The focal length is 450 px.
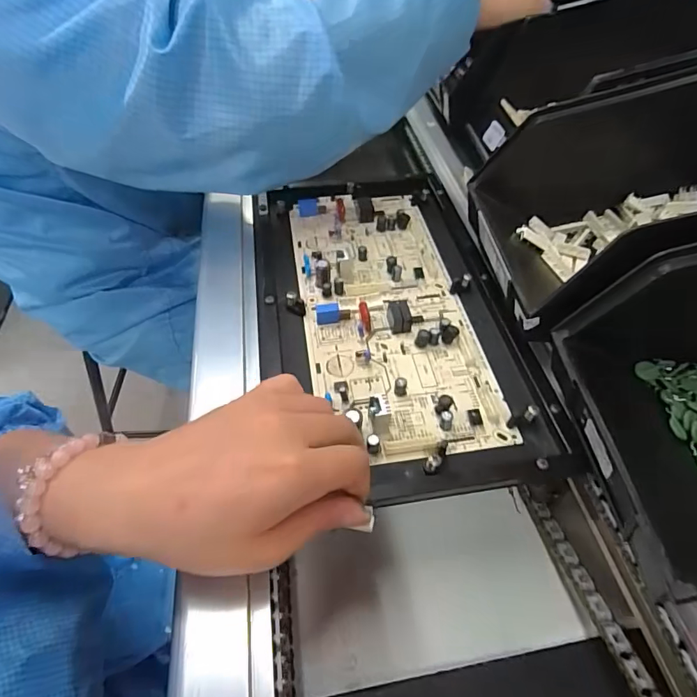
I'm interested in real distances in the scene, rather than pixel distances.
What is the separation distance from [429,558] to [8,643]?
26.1cm

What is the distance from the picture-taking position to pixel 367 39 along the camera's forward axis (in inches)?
13.32

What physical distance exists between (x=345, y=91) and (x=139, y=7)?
14.5 cm

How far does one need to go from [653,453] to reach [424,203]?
0.997 feet

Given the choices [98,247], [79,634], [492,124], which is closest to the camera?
[79,634]

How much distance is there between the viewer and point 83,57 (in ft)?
1.020

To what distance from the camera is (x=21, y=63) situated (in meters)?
0.323

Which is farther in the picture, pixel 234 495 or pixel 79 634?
pixel 79 634

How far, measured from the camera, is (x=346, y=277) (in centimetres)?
38.7

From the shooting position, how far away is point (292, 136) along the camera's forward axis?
0.358 m

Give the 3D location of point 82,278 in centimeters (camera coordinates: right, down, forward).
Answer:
(-34.1, -9.0, 57.4)

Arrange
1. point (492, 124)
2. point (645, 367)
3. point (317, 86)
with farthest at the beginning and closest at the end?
point (492, 124)
point (317, 86)
point (645, 367)

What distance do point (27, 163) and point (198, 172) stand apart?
0.705 feet

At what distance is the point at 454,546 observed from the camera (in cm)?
35.4

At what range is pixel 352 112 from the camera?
13.83 inches

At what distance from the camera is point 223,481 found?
190 millimetres

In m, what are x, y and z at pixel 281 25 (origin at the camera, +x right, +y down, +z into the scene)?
(-0.049, -0.235, 0.325)

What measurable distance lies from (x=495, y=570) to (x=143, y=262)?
1.841 feet

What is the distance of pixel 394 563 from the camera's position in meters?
0.341

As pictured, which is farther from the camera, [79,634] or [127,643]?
[127,643]

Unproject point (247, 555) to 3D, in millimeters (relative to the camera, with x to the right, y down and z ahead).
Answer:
(-44, 90, 195)

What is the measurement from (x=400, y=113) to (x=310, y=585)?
0.395 meters

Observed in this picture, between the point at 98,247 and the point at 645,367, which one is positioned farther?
the point at 98,247
